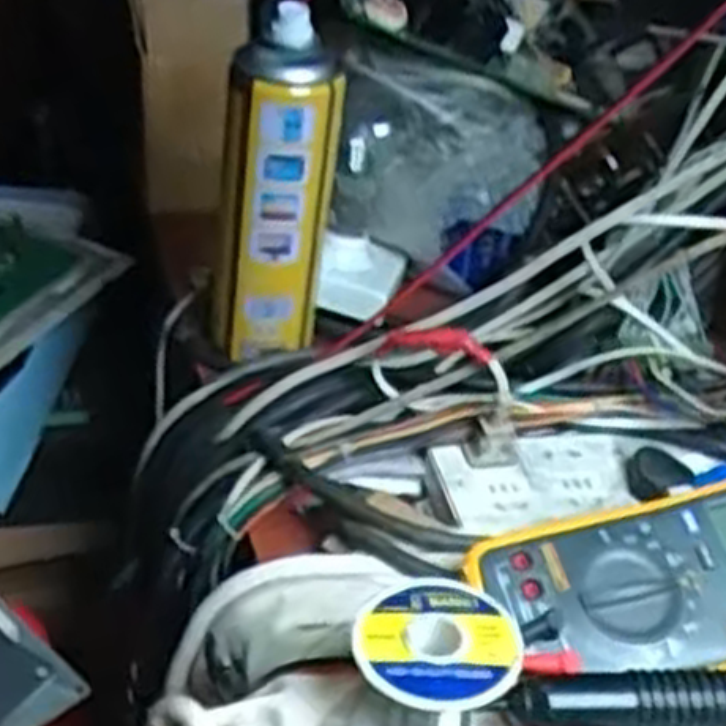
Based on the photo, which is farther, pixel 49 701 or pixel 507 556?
pixel 49 701

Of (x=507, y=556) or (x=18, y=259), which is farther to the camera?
(x=18, y=259)

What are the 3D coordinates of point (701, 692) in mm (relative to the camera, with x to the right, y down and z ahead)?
(133, 130, 473)

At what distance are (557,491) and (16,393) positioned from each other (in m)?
0.40

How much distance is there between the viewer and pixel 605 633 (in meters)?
0.51

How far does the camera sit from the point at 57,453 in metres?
0.88

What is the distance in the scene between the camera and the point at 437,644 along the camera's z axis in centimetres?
46.2

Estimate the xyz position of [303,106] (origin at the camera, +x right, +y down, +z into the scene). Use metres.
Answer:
(-0.031, -0.135, 0.607)

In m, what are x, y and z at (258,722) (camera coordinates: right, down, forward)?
(-0.044, 0.150, 0.486)

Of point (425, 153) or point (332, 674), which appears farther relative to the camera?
point (425, 153)

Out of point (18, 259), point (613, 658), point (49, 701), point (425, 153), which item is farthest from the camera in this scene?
point (18, 259)

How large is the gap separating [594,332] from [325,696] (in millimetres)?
287

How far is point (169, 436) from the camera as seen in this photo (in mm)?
688

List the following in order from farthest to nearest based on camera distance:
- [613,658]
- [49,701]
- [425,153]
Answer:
[425,153]
[49,701]
[613,658]

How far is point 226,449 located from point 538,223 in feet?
0.93

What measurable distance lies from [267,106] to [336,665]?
11.27 inches

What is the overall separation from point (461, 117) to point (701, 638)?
38.2cm

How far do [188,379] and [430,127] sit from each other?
22.9cm

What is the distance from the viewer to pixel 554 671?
48.1cm

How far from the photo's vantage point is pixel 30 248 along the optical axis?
879 mm

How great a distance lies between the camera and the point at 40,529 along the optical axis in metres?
0.89

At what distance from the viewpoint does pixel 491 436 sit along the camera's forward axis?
627mm

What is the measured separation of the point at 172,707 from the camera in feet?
1.59
